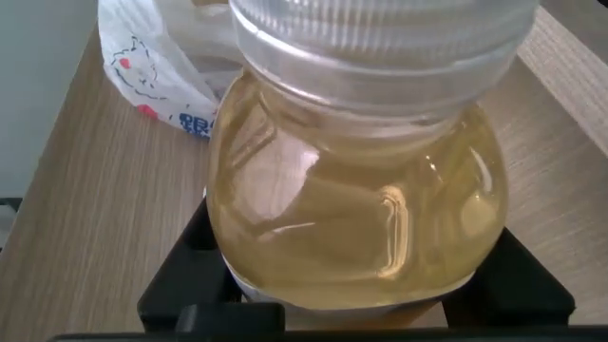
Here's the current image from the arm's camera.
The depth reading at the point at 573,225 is 294 mm.
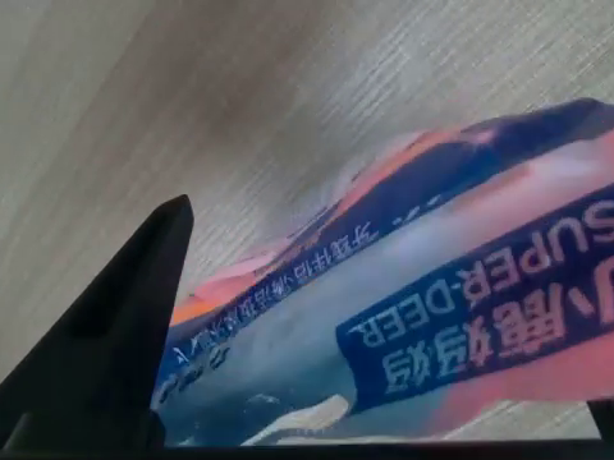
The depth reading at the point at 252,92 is 237 mm.
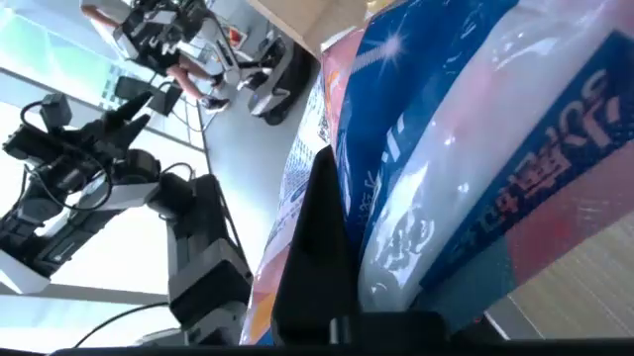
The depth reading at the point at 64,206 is 564 mm.
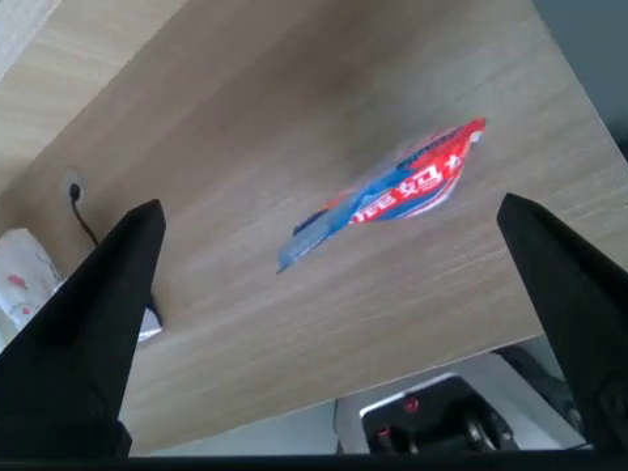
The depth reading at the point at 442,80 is 390 mm.
